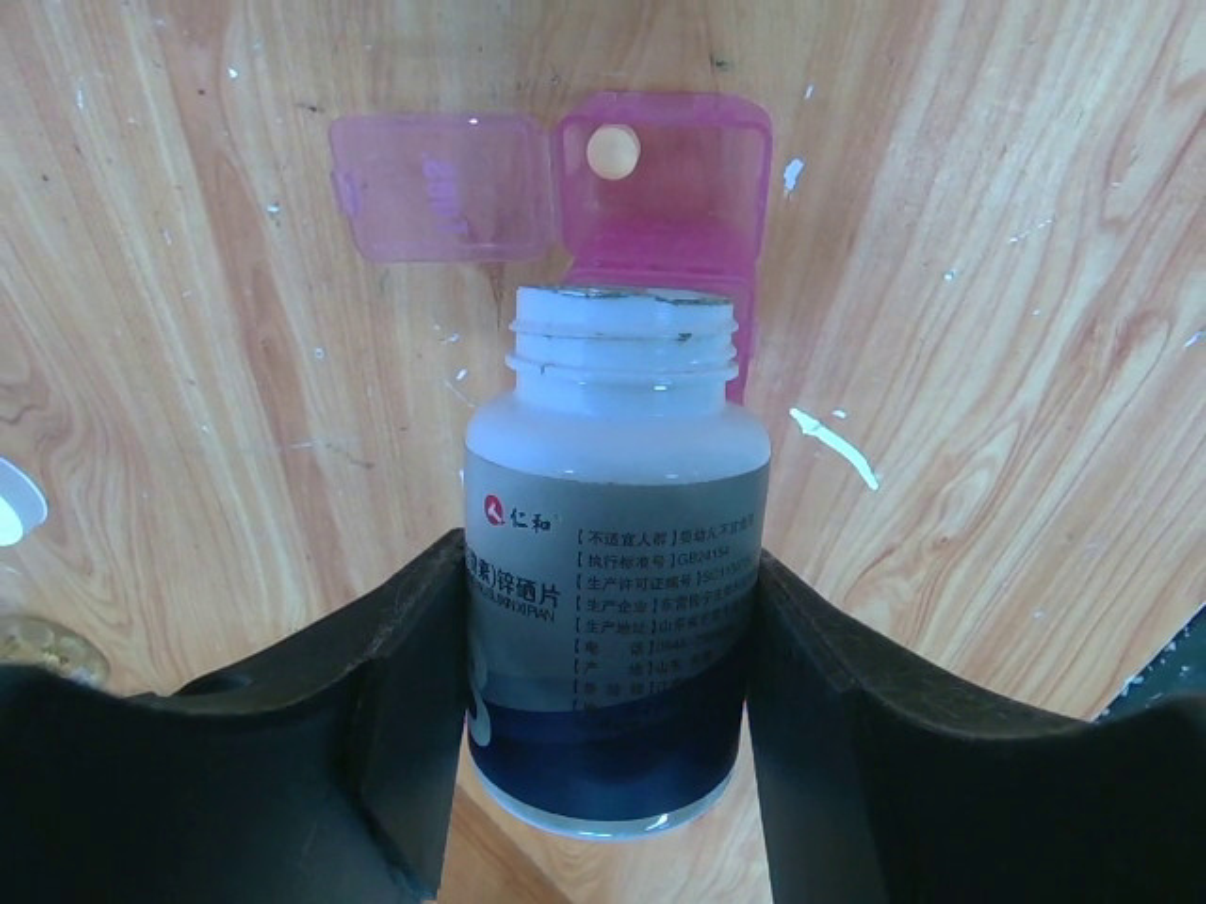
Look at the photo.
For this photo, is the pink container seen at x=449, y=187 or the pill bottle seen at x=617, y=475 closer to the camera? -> the pill bottle
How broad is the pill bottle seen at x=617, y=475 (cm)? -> around 4.6 centimetres
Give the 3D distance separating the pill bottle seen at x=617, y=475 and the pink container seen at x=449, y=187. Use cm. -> around 7.2 centimetres
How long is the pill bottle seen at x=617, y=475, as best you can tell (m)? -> around 0.084 metres
